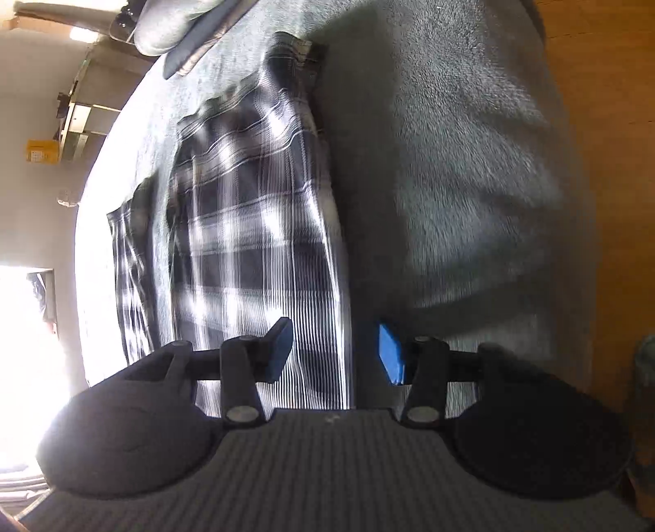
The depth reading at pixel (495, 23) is 3.8 inches.
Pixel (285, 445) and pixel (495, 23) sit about 6.9 inches from each other.
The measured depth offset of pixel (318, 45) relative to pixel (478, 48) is 2.3 inches.
